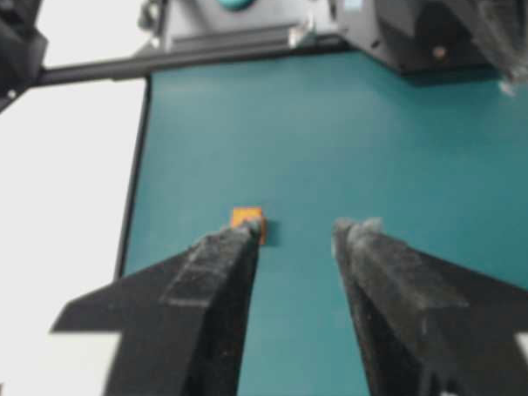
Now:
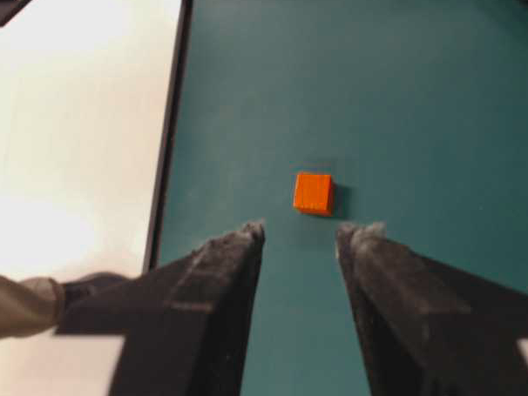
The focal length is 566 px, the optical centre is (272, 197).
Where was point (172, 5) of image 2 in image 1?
[136, 96]
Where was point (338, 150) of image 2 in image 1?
[267, 192]
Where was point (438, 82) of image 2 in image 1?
[341, 137]
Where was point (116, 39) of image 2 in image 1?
[91, 124]
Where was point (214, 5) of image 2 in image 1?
[170, 95]
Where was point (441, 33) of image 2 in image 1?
[341, 103]
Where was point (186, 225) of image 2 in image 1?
[145, 262]
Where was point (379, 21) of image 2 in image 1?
[295, 98]
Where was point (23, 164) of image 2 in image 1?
[9, 224]
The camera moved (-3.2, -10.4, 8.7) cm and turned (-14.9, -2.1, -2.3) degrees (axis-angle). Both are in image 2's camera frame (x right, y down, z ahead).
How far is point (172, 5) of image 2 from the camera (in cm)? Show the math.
Same point in image 1: (136, 96)
Lens distortion: small
Corrected for the turn = (136, 96) rotated by (14.9, 2.1, 2.3) degrees = (155, -71)
Shift in y = -71 - 5 = -76 px
Pixels from centre = -71 - 197 = -268 px
Depth = (focal length * move down - pixels from centre * move ahead) / shift = (566 * (-10.4) - (-268) * 8.7) / (-76) = (-5886.4 - (-2331.6)) / (-76) = -3554.8 / (-76) = 46.8 cm
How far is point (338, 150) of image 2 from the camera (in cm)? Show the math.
Same point in image 1: (267, 192)
Lens distortion: small
Corrected for the turn = (267, 192) rotated by (14.9, 2.1, 2.3) degrees = (291, 41)
Shift in y = 41 - 150 = -109 px
Pixels from centre = 41 - 197 = -156 px
Depth = (focal length * move down - pixels from centre * move ahead) / shift = (566 * (-10.4) - (-156) * 8.7) / (-109) = (-5886.4 - (-1357.2)) / (-109) = -4529.2 / (-109) = 41.6 cm
